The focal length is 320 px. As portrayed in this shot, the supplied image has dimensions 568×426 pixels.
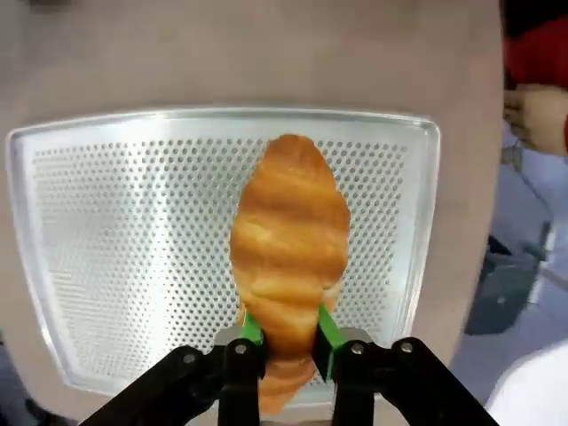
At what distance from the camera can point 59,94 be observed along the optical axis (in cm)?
22.8

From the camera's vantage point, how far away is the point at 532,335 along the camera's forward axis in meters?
1.452

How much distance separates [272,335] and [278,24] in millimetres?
229

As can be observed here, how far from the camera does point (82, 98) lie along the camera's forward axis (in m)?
0.232

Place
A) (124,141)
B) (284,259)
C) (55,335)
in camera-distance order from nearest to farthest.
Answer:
(284,259), (124,141), (55,335)

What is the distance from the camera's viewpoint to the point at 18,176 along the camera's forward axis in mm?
241

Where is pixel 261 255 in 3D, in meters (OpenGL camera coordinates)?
(-0.009, -0.013, -0.115)

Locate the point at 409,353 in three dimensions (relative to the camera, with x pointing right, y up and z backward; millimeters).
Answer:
(42, -45, -97)

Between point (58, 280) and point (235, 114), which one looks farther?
point (58, 280)

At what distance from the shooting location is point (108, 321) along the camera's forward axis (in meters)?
0.293

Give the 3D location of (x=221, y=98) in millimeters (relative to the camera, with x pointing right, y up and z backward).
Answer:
(-51, 96, -243)

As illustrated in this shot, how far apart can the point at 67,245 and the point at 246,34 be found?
0.837ft

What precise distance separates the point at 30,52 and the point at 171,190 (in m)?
0.212

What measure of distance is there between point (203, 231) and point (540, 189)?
1656mm

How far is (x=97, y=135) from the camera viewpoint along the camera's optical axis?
0.241m

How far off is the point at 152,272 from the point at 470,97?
339 millimetres

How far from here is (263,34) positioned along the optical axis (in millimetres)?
230

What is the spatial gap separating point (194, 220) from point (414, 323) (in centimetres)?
24.8

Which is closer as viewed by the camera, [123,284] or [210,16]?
[210,16]

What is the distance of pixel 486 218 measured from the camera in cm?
28.8

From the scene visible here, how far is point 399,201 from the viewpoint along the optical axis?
276mm

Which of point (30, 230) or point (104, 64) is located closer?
point (104, 64)

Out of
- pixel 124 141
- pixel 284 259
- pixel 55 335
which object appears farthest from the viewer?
pixel 55 335
